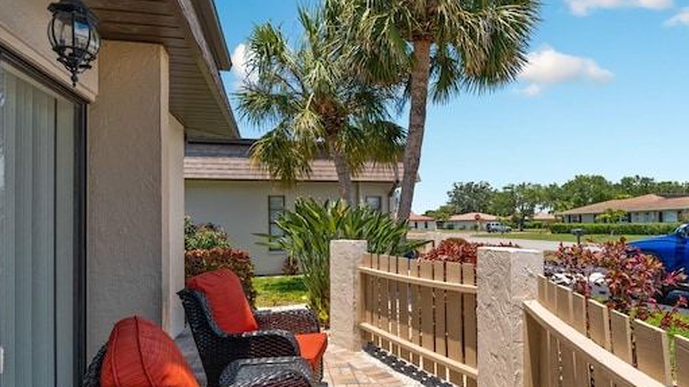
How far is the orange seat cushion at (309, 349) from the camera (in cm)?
381.3
